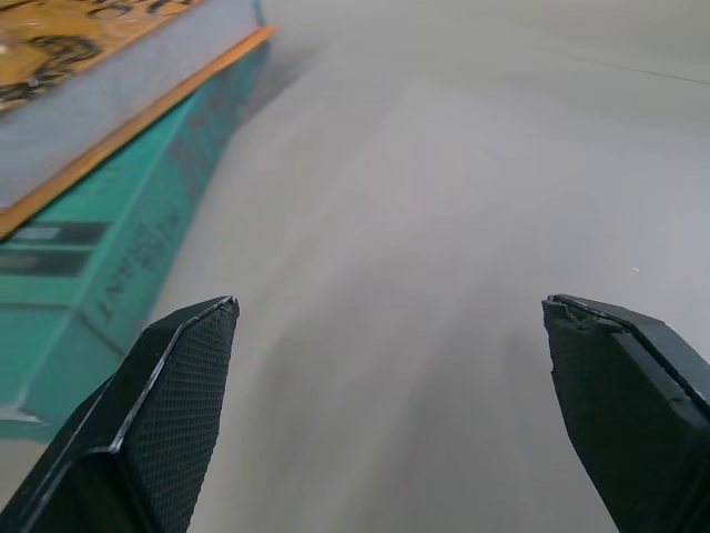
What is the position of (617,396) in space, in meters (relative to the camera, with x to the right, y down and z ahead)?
(0.044, 0.021, 0.071)

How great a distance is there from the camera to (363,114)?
0.728 feet

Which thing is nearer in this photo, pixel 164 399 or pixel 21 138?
pixel 164 399

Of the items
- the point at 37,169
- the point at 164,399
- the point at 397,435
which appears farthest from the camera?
the point at 37,169

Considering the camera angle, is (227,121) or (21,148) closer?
(21,148)

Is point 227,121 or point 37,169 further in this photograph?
point 227,121

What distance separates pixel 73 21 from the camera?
7.33 inches

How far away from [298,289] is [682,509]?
0.386 feet

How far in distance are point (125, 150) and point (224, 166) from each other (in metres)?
0.050

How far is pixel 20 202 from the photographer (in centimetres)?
14.7

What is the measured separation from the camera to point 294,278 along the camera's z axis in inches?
6.26

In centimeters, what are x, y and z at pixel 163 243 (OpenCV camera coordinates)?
(-7.0, -0.9, 16.5)

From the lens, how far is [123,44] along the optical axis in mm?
166

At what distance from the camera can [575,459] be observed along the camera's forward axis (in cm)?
8.6

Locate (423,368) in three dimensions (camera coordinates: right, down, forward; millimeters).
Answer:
(22, 30, 128)

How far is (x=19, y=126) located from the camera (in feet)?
0.467

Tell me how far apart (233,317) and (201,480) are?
3.6 centimetres

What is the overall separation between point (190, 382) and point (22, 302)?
79 millimetres

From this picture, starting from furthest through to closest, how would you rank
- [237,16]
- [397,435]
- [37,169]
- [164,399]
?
1. [237,16]
2. [37,169]
3. [397,435]
4. [164,399]

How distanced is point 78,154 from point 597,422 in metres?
0.180

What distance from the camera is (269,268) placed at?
0.165 meters

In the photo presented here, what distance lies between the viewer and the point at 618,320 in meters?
0.076
